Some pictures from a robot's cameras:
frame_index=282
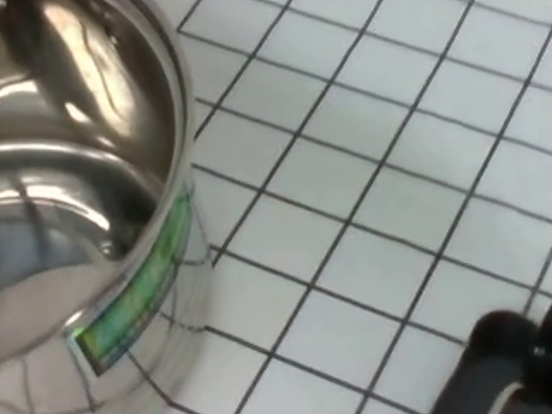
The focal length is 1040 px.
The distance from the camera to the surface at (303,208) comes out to 512 mm.
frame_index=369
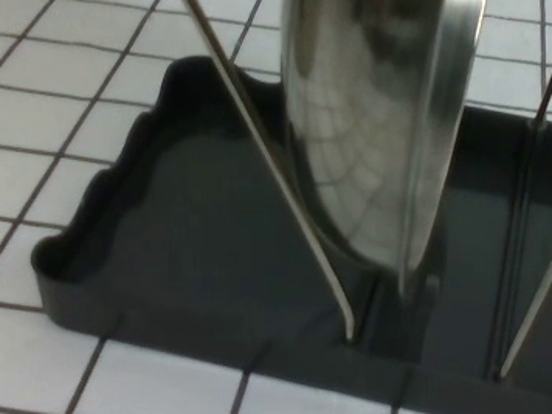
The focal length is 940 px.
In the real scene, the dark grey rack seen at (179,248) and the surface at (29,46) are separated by 151 mm, point to point.
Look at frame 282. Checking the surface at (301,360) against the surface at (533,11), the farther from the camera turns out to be the surface at (533,11).
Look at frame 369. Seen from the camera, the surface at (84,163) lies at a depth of 387 mm.
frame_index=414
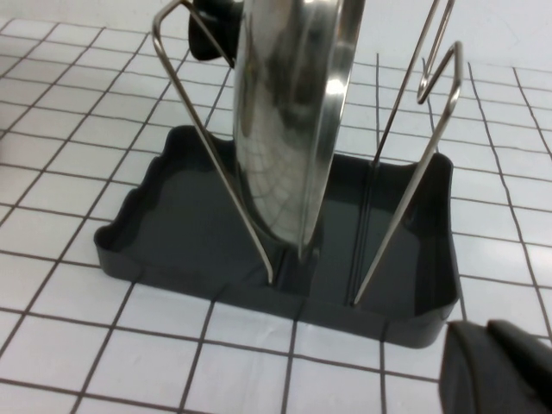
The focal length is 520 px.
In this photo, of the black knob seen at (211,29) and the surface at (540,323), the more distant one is the surface at (540,323).
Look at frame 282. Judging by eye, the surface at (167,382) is 435 mm from the camera.
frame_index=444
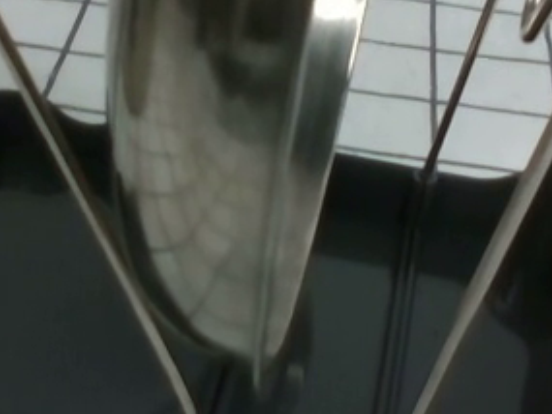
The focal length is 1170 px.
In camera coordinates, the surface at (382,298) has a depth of 372 mm.
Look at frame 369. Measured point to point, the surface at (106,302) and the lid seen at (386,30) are 158 mm apart.
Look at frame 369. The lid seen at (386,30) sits 187 mm from the camera.
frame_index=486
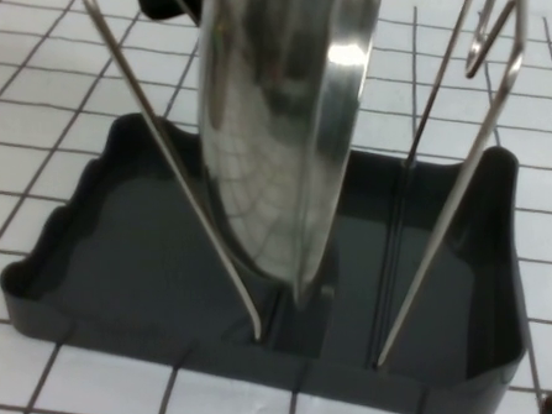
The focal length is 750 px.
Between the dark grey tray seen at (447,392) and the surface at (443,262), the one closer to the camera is the dark grey tray seen at (447,392).
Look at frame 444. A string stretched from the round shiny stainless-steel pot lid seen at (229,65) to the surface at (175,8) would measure 12 mm.
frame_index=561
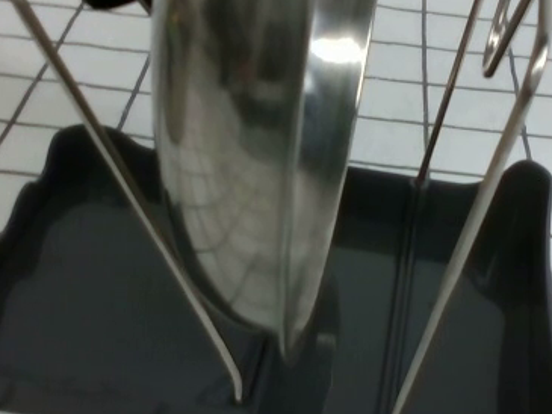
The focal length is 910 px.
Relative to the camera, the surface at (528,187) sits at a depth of 380 mm.
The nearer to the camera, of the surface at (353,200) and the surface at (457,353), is the surface at (457,353).
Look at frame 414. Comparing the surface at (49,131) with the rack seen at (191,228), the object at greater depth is the surface at (49,131).
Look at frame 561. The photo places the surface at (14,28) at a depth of 504 mm.
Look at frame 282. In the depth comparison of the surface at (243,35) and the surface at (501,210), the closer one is the surface at (501,210).
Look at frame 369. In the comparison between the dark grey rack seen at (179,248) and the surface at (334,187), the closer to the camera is the surface at (334,187).
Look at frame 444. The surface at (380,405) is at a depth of 337 mm.
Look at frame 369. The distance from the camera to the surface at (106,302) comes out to 309 mm.
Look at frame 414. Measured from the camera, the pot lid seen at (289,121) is 191 mm away.
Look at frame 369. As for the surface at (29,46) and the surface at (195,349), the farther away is the surface at (29,46).
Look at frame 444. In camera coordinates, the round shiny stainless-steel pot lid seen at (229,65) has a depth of 189 mm.
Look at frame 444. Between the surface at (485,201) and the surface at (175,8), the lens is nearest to the surface at (175,8).
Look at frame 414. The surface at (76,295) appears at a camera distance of 303 mm.
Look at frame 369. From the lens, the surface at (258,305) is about 330 mm away.
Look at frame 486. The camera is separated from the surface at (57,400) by 288 mm.
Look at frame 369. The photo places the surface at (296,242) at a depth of 352 mm.
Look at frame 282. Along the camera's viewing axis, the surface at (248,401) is 458 mm out.
